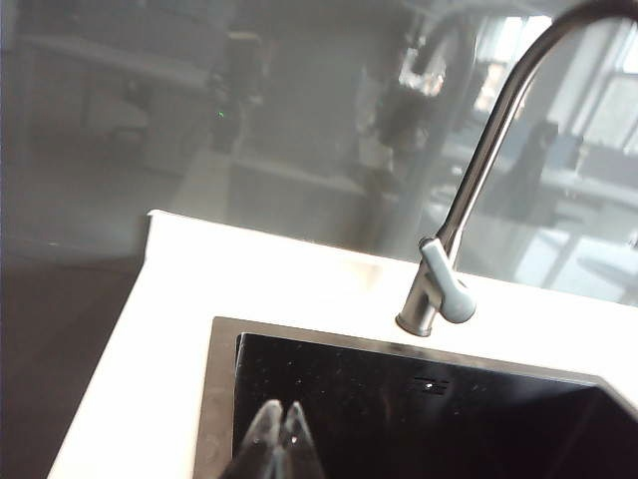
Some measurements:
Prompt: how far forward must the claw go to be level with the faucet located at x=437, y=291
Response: Something like 33.7 cm.

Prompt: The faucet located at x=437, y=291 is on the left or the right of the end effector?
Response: My answer: right.

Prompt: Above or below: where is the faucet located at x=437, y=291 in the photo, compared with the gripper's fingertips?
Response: In the photo, the faucet located at x=437, y=291 is above the gripper's fingertips.

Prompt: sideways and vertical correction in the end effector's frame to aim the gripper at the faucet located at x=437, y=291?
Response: The gripper should go 12.4 cm to the right and 20.5 cm down.

